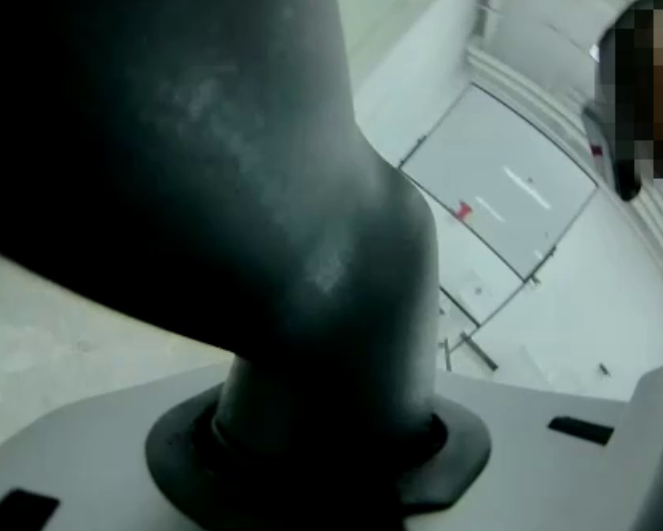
Q: If I'm looking through this camera, how far away is point column 517, row 254? A rough figure will do.
A: 1.5 m
Q: Which is farther away in this picture, point column 372, row 128 or point column 431, row 21?
A: Point column 372, row 128
Q: Checking: how far is point column 520, row 187 from point column 429, row 96? A rough figure will do.
A: 1.6 m
Q: Find out if point column 520, row 187 is farther than 2.5 m from the camera
Write 1 for yes and 0 for no.
A: 0
Q: the depth at point column 520, row 118? A rough figure will do.
A: 1.4 m
Q: Can you tell how far point column 488, row 338 is from the camera? A rough figure will do.
A: 2.7 m
Q: What distance is point column 429, row 96 from the camera at? A rough figure will do.
A: 2.3 m
Q: How far is point column 488, row 338 to point column 431, row 21? A rough figure will do.
A: 3.3 m
